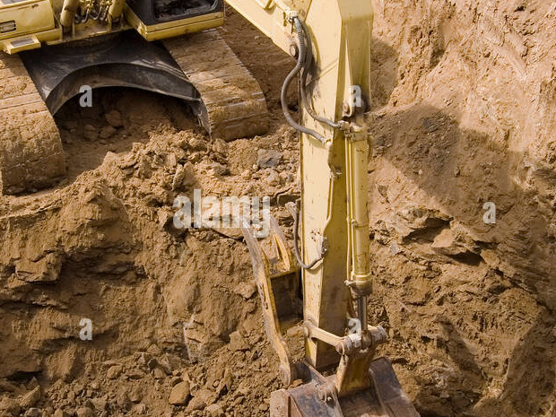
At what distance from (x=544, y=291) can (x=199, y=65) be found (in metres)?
4.08

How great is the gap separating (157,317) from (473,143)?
2.66 m

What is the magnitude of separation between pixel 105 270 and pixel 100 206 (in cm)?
49

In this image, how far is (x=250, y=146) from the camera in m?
9.81

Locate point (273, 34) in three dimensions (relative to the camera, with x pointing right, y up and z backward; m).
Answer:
(-0.03, 1.01, -6.64)

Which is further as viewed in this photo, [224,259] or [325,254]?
[224,259]

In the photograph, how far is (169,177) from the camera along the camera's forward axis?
906 centimetres

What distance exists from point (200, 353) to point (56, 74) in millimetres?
3197

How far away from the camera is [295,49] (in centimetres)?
634

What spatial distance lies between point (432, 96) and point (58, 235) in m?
3.09

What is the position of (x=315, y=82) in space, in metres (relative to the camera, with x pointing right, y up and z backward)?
(0.20, 0.69, -6.26)

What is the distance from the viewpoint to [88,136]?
1014 centimetres

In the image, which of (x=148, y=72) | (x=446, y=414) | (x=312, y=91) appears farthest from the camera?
(x=148, y=72)

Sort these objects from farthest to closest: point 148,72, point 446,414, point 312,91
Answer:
point 148,72 > point 446,414 > point 312,91

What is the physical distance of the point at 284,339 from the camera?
7.72 metres

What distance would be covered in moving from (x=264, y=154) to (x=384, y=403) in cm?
326

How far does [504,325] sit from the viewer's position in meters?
7.84

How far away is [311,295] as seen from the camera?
6792 millimetres

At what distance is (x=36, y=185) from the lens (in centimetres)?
933

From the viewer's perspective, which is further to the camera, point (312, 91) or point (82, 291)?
point (82, 291)

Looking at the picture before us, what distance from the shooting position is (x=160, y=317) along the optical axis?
849cm

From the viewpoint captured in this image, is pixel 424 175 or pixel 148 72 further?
pixel 148 72

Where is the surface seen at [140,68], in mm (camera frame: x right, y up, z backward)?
(-1255, 1273, -10364)
